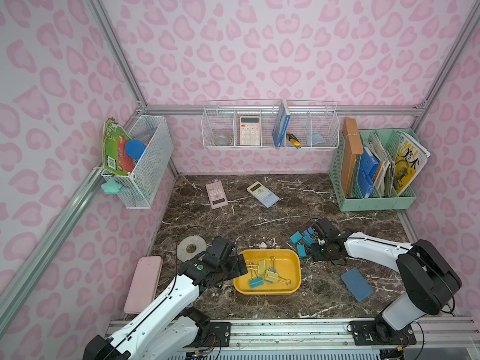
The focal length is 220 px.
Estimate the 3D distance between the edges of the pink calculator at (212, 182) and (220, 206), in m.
0.146
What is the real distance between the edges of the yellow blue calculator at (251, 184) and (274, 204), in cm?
16.8
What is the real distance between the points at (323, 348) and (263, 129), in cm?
87.4
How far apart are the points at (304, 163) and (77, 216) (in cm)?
96.6
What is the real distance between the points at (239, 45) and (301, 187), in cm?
67.9
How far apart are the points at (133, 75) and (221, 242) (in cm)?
74.2
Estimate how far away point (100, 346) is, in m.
0.403
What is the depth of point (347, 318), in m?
0.788
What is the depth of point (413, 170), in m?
0.981
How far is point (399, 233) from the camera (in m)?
0.990
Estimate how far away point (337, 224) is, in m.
1.027
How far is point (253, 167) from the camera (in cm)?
125.8
